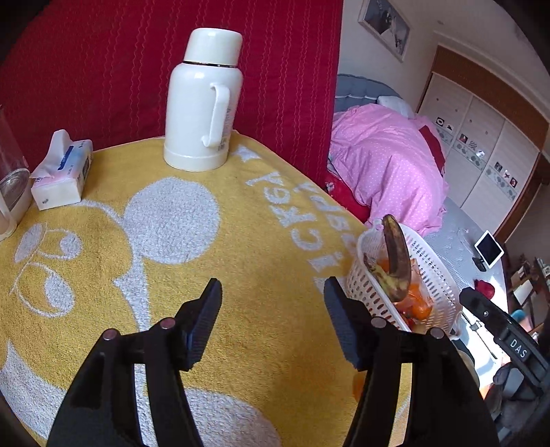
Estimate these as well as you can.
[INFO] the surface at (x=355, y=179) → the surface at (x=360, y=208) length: 17 centimetres
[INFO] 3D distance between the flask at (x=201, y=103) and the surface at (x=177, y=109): 4 centimetres
